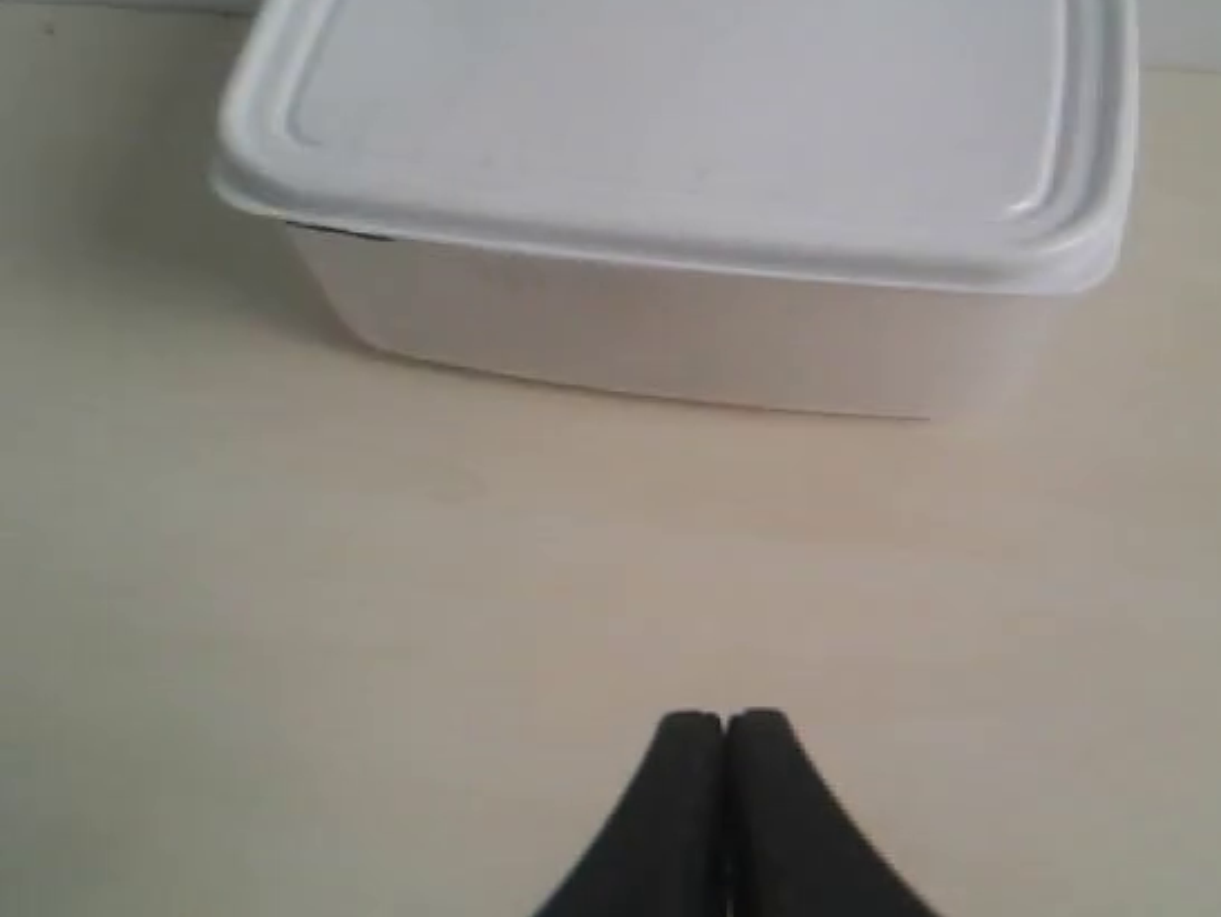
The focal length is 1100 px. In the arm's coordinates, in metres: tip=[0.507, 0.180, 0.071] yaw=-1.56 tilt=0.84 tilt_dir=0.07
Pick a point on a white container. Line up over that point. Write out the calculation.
White container: at (828, 202)
Where the gripper would land: (736, 914)
Gap right in the picture ≈ 0.019 m
Gap up in the picture ≈ 0.134 m
Picture right, in the arm's axes = (cos(yaw), sin(yaw)) = (cos(-1.56), sin(-1.56)) = (0.011, -1.000)
Picture up, in the arm's axes = (-sin(yaw), cos(yaw)) = (1.000, 0.011)
Move = gap right · picture right + gap up · picture up = 0.019 · (0.011, -1.000) + 0.134 · (1.000, 0.011) = (0.134, -0.018) m
Target = tip + move = (0.507, 0.180) + (0.134, -0.018) = (0.641, 0.162) m
Length of the move = √(0.134² + (-0.018)²) = 0.135 m
Lined up before the move (within 0.02 m)? 0.135 ≥ 0.02, so no
